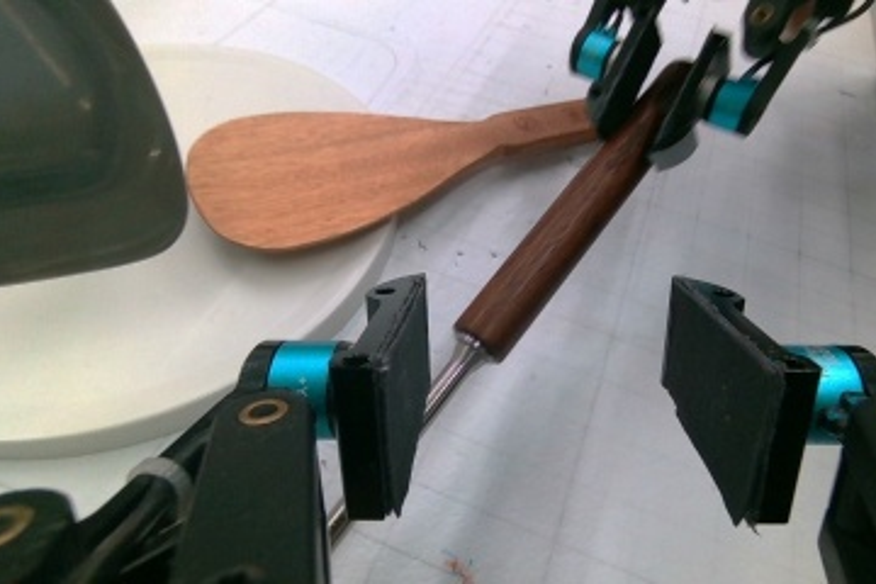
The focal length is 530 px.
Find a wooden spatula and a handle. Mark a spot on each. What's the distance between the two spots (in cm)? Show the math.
Wooden spatula: at (300, 176), depth: about 20.8 cm
Handle: at (509, 302), depth: about 14.5 cm
Difference in the image plane: about 9.4 cm
Depth difference = 20.8 - 14.5 = 6.3 cm
Distance = sqrt(difference in the image plane^2 + depth difference^2) = sqrt(9.4^2 + 6.3^2) = 11.3 cm
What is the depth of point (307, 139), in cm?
22.0
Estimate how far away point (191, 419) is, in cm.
16.6
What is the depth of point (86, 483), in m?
0.16
